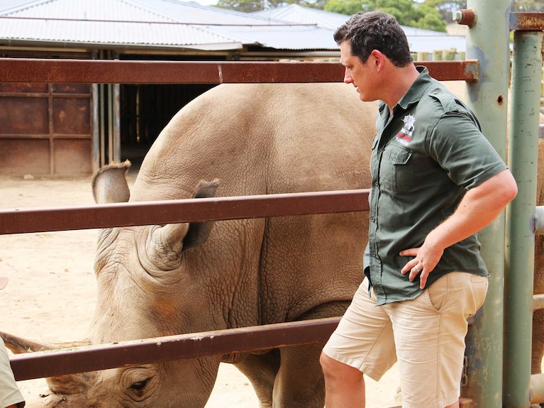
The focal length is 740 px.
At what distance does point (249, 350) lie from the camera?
2.83m

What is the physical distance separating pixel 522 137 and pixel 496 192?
88 centimetres

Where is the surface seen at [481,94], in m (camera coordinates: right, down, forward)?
(0.80, -0.42, 2.85)

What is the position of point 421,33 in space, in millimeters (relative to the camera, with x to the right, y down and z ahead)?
(5218, -5936, 25898)

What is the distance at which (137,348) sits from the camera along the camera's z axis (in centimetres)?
264

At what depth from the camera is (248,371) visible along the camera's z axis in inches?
185

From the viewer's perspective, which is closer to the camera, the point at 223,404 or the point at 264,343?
the point at 264,343

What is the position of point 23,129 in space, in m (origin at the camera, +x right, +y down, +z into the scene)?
(-5.45, -1.64, 16.20)

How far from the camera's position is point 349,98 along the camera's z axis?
423 cm

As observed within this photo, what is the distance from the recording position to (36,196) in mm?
13197

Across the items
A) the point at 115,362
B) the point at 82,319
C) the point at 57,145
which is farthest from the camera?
the point at 57,145

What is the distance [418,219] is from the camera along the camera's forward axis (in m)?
2.31

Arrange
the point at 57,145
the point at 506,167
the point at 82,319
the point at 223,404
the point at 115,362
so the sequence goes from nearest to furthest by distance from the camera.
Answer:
the point at 506,167
the point at 115,362
the point at 223,404
the point at 82,319
the point at 57,145

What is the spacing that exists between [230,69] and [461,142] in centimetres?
93

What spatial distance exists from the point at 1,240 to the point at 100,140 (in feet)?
23.2

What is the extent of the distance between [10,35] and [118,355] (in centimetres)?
1413

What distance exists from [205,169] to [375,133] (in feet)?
3.26

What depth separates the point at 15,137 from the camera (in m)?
16.1

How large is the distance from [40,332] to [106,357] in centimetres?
416

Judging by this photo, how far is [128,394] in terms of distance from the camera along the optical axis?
340 cm

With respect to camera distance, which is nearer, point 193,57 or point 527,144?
point 527,144

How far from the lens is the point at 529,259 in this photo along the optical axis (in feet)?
9.77

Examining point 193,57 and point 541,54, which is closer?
point 541,54
